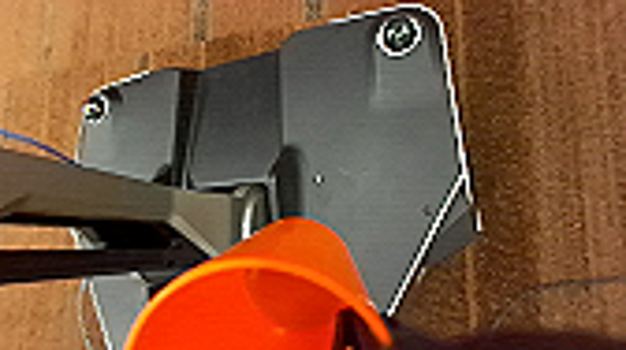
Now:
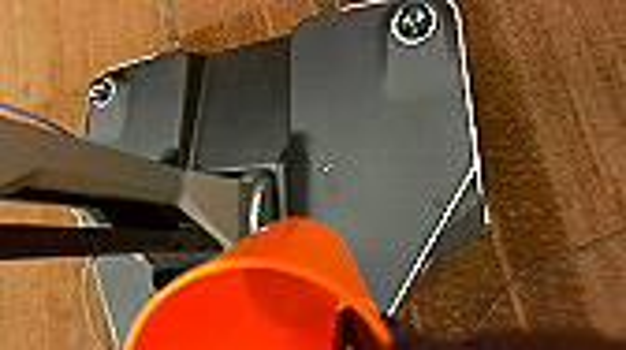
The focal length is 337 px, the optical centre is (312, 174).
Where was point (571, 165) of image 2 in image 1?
[565, 274]
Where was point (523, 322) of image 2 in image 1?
out of view
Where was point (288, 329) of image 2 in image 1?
moved
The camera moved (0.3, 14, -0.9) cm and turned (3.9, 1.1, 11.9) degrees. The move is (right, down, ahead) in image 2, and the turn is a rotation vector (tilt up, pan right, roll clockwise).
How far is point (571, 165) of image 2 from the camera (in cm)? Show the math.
In image 1: (565, 274)
Lens distortion: small
With the camera's turn undone = (565, 274) rotated by (-3.9, -1.1, -11.9) degrees = (577, 243)
Shift in y = 243 - 165 = 78 px
Pixels from centre = 243 - 174 = 69 px
Depth = (focal length · move down - pixels from centre · move ahead) / shift = (337 · 14 - 69 · (-0.9)) / 78 = (4718 - (-62.1)) / 78 = 4780.1 / 78 = 61.3 cm
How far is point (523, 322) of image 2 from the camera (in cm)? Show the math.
In image 1: out of view, so can't triangulate
Depth by eye ≈ 60.9 cm
